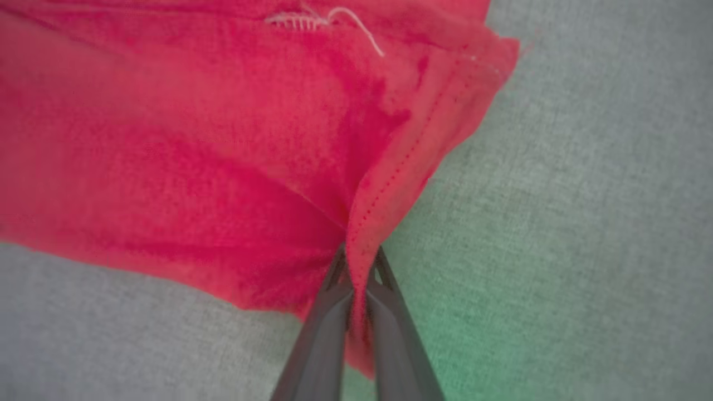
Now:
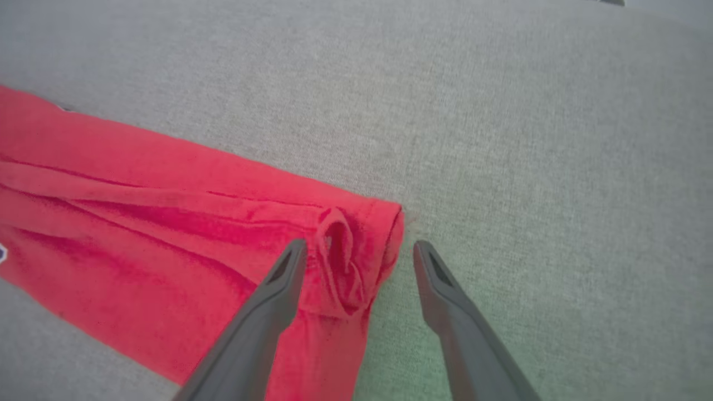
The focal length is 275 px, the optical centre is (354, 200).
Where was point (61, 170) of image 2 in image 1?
out of view
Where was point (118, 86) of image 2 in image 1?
out of view
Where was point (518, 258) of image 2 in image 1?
[582, 351]
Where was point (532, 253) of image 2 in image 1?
[600, 344]
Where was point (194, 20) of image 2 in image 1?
out of view
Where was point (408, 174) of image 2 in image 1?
[449, 215]
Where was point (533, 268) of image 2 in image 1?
[597, 363]
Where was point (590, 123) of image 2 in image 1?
out of view
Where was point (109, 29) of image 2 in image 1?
out of view
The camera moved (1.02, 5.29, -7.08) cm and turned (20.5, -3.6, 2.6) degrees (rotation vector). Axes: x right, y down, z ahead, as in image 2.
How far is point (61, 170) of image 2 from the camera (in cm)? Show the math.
In image 1: out of view, so can't triangulate
Depth ≈ 17.1 cm
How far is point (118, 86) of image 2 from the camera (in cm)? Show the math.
In image 1: out of view, so can't triangulate
Depth ≈ 20.0 cm
